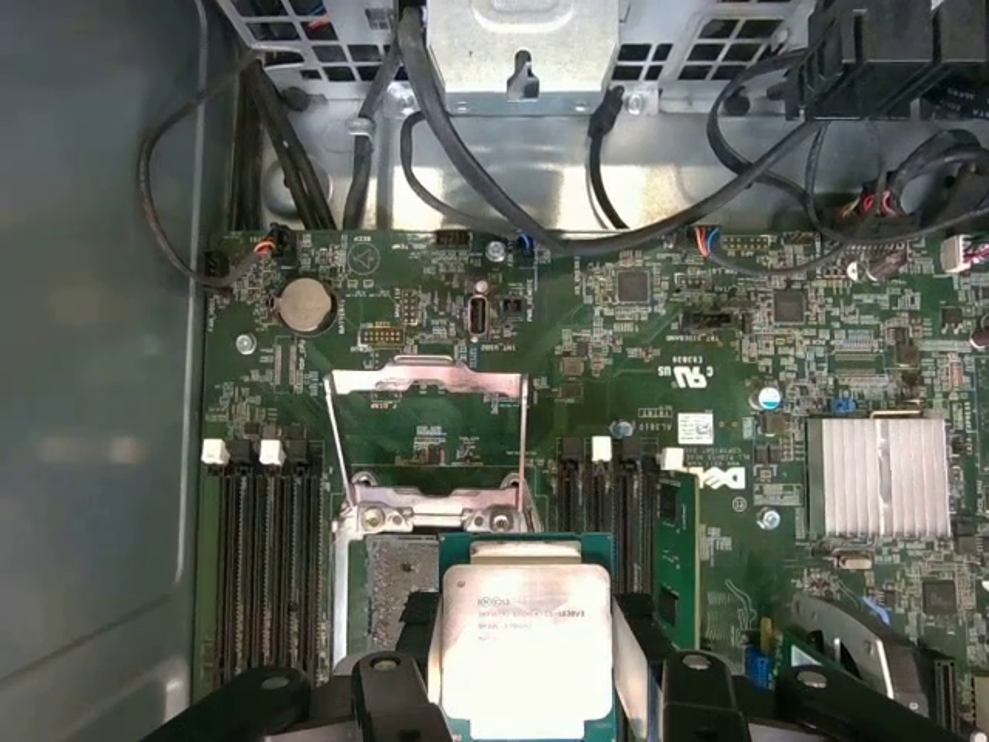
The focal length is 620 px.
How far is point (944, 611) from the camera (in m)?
0.219
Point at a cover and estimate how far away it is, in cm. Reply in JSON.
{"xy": [418, 381], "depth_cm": 22.9}
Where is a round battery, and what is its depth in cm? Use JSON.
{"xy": [305, 305], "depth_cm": 22.7}
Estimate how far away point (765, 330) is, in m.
0.228
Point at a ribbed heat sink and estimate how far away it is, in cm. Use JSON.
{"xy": [880, 478], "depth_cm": 21.0}
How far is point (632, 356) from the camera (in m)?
0.229
